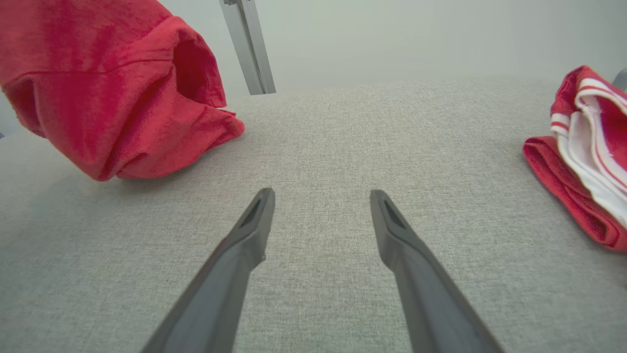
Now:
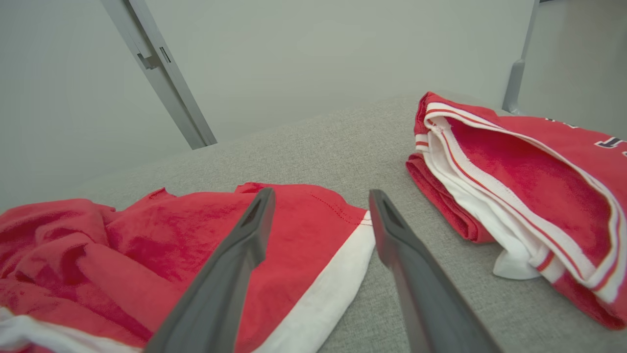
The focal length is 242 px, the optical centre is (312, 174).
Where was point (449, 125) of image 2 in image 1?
[600, 110]
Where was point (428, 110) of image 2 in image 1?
[583, 86]
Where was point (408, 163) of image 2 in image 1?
[528, 147]
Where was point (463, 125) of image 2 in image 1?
[619, 112]
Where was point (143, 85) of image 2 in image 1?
[217, 19]
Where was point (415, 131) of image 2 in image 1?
[553, 109]
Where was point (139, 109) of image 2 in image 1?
[208, 45]
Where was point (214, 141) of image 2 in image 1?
[273, 89]
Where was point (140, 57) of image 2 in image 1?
out of view
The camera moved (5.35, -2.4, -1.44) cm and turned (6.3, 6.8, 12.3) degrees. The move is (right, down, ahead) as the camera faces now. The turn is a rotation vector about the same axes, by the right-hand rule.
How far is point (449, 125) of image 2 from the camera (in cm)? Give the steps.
Match in image 1: (600, 110)
Lens distortion: too large to triangulate
Depth ≈ 19.1 cm
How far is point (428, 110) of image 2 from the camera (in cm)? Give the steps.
Match in image 1: (583, 86)
Lens distortion: too large to triangulate
Depth ≈ 19.0 cm
